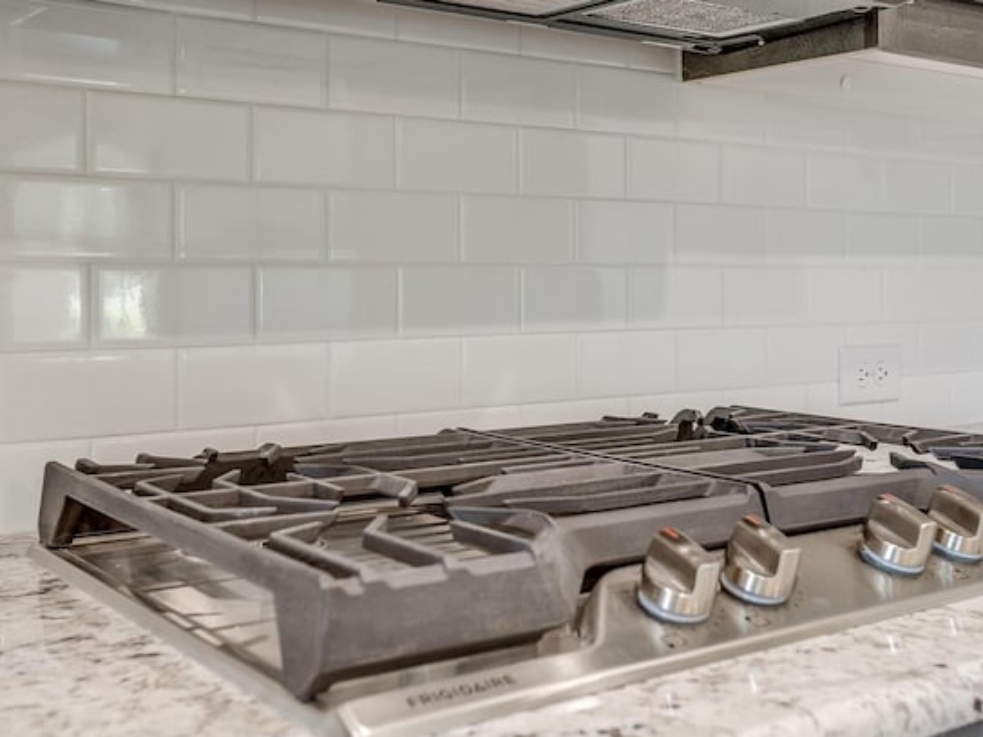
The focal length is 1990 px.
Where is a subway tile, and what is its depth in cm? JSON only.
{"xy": [169, 444], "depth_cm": 161.0}
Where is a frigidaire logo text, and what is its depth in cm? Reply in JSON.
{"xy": [458, 690], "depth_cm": 108.8}
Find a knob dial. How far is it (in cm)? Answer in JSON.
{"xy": [677, 578], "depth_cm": 120.1}
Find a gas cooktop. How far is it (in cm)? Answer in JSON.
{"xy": [569, 553], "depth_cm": 122.3}
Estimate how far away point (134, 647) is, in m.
1.198
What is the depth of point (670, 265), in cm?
195.8
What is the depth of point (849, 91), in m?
2.044
